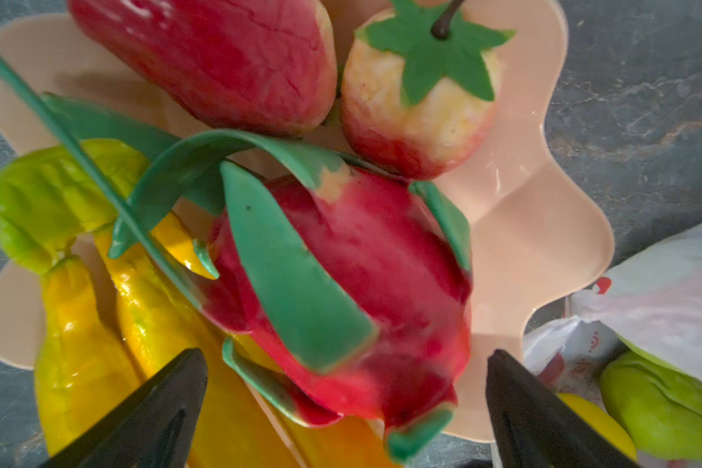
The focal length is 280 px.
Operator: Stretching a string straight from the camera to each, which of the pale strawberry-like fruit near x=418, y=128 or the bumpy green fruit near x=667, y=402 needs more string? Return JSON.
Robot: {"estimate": "the bumpy green fruit"}
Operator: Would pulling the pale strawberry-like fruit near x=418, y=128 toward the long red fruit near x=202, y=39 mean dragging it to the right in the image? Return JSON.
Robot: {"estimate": "no"}
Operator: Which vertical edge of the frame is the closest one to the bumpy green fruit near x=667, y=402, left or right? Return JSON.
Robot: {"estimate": "right"}
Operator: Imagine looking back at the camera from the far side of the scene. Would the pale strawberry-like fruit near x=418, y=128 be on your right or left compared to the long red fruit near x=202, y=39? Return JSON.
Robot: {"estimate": "left"}
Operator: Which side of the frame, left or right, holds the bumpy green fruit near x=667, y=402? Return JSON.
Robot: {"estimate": "right"}
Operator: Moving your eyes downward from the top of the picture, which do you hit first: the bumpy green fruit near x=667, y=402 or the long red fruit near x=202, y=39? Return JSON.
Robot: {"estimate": "the long red fruit"}
